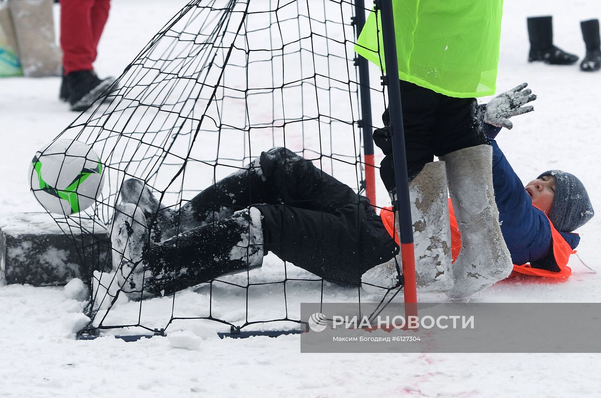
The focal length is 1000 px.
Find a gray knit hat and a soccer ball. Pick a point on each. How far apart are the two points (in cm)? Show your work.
Gray knit hat: pixel (569, 201), depth ≈ 301.1 cm
Soccer ball: pixel (66, 176), depth ≈ 288.3 cm
Difference in the image plane ≈ 148.6 cm
Depth difference = 301.1 - 288.3 = 12.8 cm
Total distance = √(difference in the image plane² + depth difference²) = √(148.6² + 12.8²) = 149.2 cm
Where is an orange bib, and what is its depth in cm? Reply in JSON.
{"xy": [524, 268], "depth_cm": 293.9}
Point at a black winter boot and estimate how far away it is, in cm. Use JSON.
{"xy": [183, 252], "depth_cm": 272.1}
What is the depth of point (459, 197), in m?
2.661
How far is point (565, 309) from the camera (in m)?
2.682
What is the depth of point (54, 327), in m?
2.582
